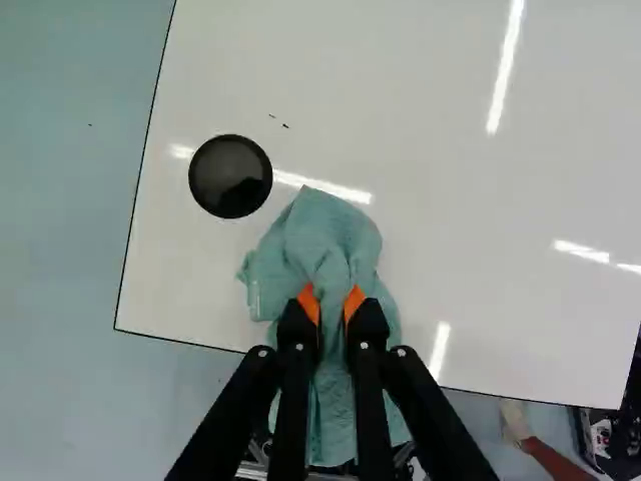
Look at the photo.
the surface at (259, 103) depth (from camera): 25.8 centimeters
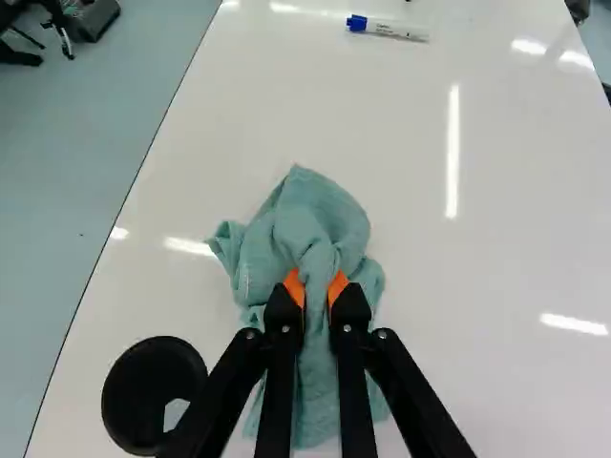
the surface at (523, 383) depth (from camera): 19.4 centimeters
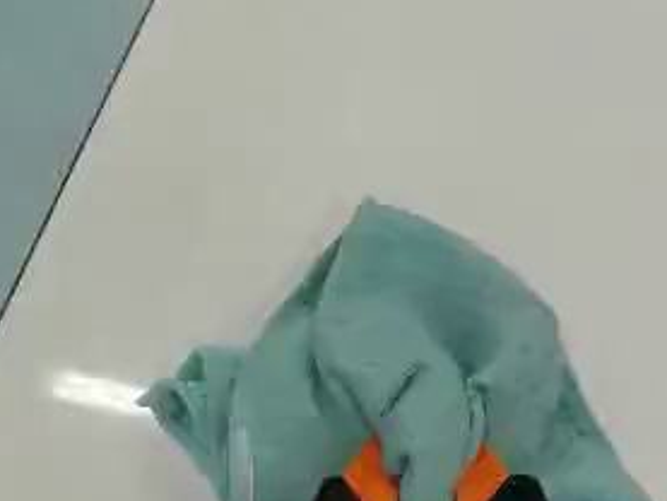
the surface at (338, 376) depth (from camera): 14.7 centimeters
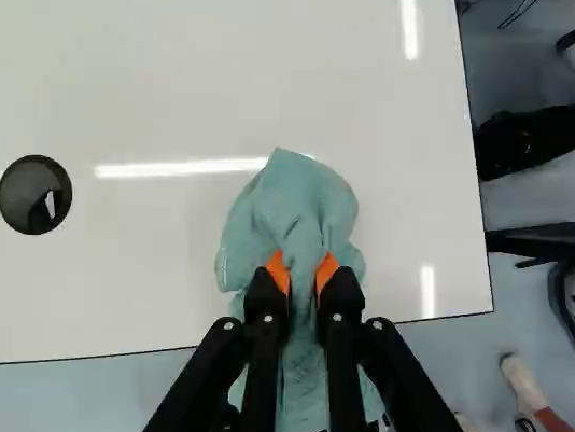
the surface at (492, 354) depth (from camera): 103.9 centimeters
